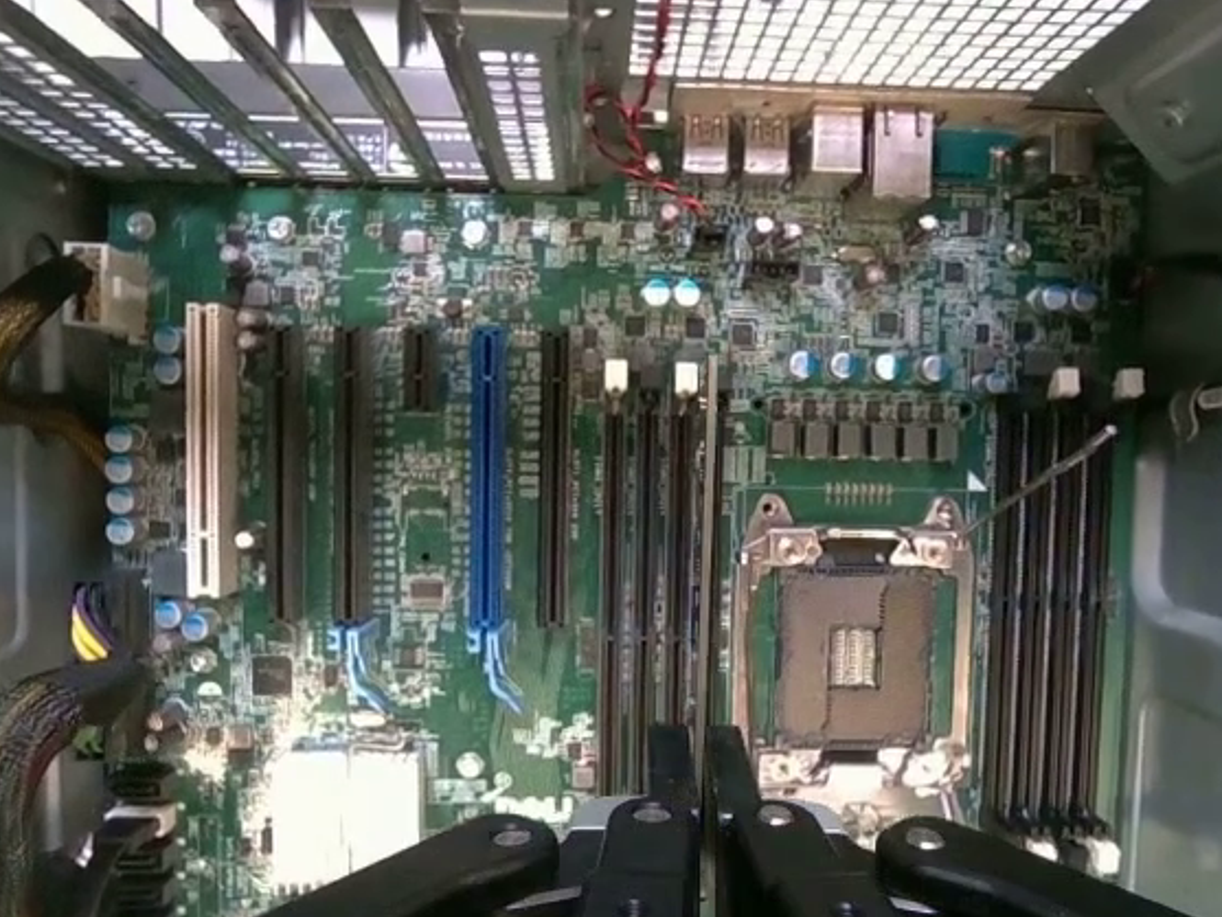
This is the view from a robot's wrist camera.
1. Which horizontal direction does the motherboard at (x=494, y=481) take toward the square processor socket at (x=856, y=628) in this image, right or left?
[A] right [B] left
[A] right
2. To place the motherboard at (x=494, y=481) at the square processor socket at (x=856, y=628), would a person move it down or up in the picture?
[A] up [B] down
[B] down
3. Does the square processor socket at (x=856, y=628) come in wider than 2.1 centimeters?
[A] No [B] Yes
[B] Yes
